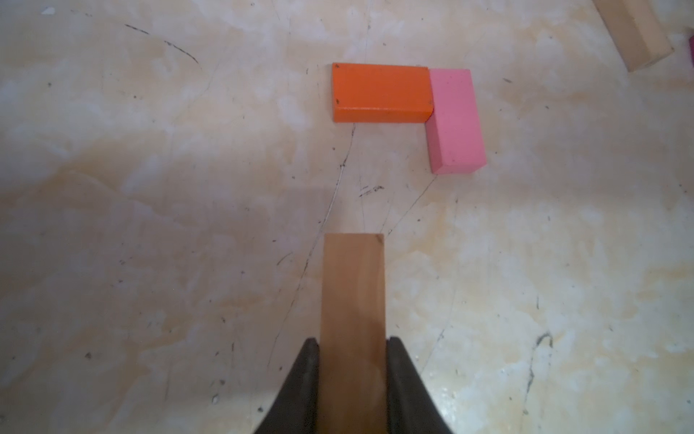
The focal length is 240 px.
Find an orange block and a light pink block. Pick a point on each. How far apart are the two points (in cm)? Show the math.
Orange block: pixel (377, 92), depth ≈ 14.4 cm
Light pink block: pixel (454, 130), depth ≈ 14.7 cm
Difference across the image ≈ 5.1 cm
Depth difference = 14.7 - 14.4 = 0.3 cm
Total distance = sqrt(difference across the image^2 + depth difference^2) = sqrt(5.1^2 + 0.3^2) = 5.1 cm
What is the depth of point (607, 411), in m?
0.145
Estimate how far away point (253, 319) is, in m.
0.128
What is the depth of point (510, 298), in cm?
14.9
